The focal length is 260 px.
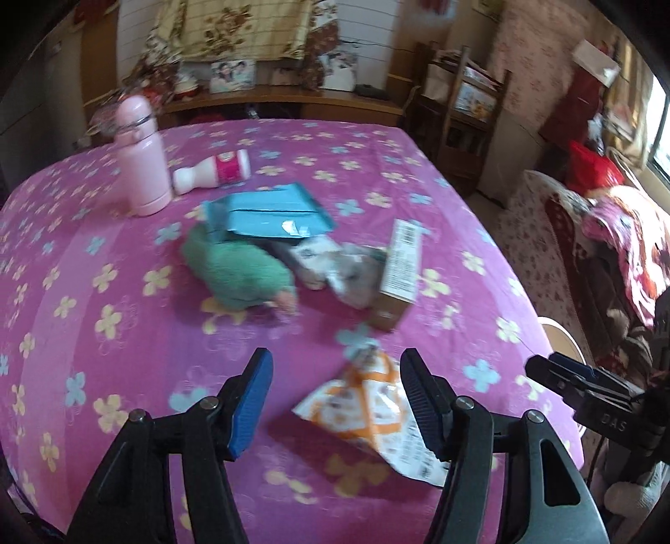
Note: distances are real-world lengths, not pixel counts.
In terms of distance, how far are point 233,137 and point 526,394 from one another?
67.7 centimetres

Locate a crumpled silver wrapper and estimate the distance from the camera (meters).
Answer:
(348, 272), 0.235 meters

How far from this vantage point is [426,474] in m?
0.133

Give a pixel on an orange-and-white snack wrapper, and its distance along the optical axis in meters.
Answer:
(373, 412), 0.153 meters

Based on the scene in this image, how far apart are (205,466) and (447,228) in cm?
38.9

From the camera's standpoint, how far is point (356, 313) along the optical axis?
23.7 cm

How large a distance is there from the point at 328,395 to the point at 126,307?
8.44 inches

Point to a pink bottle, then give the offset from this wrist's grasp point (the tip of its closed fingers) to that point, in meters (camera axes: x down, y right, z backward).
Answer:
(140, 155), offset (-0.195, -0.234, -0.084)

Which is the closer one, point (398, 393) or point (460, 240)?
point (398, 393)

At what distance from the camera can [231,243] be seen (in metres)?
0.207

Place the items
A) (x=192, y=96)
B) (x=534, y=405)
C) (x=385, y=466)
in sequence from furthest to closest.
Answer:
(x=192, y=96)
(x=534, y=405)
(x=385, y=466)

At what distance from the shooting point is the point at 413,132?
1.412m

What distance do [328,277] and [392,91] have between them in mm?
1676

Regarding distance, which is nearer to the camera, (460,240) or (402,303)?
(402,303)

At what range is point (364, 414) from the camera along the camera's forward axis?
0.150 m

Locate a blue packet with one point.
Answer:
(268, 214)

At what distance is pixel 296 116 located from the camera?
1184mm

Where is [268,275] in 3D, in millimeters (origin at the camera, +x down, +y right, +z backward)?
(-9, -50, -192)

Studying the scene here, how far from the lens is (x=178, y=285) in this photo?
0.735 ft

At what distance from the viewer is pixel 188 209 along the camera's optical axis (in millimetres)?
296

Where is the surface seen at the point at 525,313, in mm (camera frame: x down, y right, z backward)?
(34, 256, -275)

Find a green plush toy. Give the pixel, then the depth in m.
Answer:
(239, 272), 0.187 m
